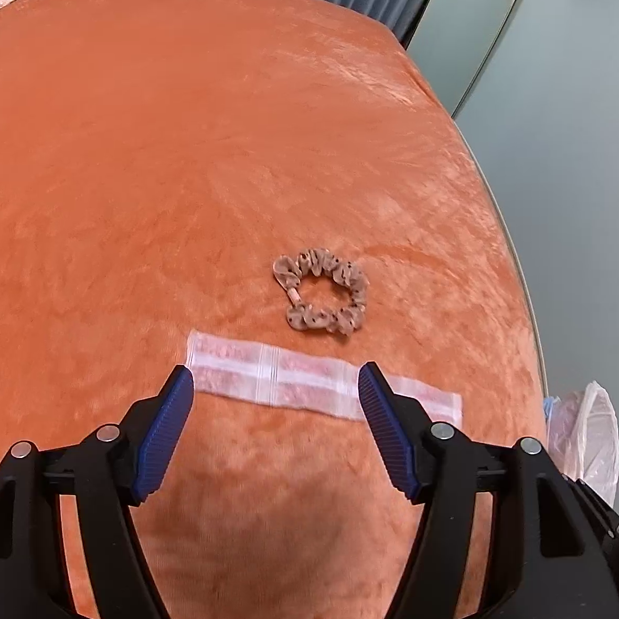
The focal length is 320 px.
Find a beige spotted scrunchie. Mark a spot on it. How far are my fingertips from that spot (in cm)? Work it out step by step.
Where the fingertips would meet: at (273, 367), depth ≈ 13.1 cm
Beige spotted scrunchie: at (315, 260), depth ≈ 24.4 cm
Ahead = object depth - fingertip depth = 24.4 - 13.1 = 11.3 cm
Right of the fingertips ≈ 3.1 cm
Down from the fingertips ≈ -5.2 cm
Straight-line distance = √(ahead² + right² + down²) = √(11.3² + 3.1² + (-5.2)²) = 12.8 cm
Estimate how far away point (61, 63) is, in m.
0.322
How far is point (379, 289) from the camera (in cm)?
26.5
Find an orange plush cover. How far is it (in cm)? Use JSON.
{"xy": [46, 236], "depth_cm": 20.6}
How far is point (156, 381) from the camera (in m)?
0.185
